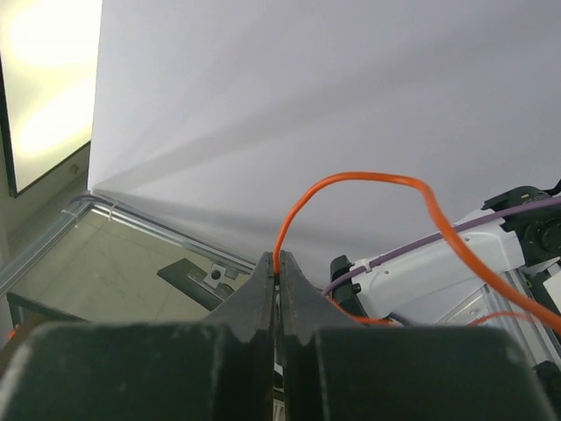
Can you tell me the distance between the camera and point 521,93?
0.525 m

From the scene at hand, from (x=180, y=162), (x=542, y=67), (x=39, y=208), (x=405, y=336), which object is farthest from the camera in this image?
(x=39, y=208)

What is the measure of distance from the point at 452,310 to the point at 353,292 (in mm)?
586

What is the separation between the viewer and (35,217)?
2.913m

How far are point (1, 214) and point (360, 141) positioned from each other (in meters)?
2.628

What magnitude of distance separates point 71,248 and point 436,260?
10.328ft

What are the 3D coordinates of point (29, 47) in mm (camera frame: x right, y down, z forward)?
(-1390, -922, 1868)

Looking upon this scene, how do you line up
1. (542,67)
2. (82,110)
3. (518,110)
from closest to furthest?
(542,67) → (518,110) → (82,110)

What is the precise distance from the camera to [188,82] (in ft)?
1.965

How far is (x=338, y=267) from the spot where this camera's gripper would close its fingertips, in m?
0.298

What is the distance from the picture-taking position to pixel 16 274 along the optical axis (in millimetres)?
633

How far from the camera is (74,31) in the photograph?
6.867ft

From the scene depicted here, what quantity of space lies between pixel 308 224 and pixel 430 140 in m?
0.298

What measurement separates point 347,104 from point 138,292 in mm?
2689

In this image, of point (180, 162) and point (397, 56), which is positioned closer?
point (397, 56)

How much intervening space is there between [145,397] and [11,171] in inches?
114.67

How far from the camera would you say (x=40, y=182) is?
2.779 meters

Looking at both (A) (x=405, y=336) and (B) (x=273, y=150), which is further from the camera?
(B) (x=273, y=150)

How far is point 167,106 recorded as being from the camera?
24.92 inches

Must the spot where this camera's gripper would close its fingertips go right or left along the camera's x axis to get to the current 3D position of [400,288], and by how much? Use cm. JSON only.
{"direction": "right", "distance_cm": 13.8}

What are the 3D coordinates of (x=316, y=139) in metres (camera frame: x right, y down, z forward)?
(0.063, -0.138, 0.626)

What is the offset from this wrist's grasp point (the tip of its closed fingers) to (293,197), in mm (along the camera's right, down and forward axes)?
(26, -54, 564)

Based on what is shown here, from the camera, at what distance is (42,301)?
257.4 centimetres

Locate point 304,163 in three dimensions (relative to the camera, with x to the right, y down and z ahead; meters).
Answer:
(0.045, -0.099, 0.661)

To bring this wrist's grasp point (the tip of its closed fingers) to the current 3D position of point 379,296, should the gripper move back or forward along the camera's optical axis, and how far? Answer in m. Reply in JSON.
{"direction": "forward", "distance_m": 0.243}

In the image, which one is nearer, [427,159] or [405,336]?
[405,336]

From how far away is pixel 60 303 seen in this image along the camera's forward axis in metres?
2.591
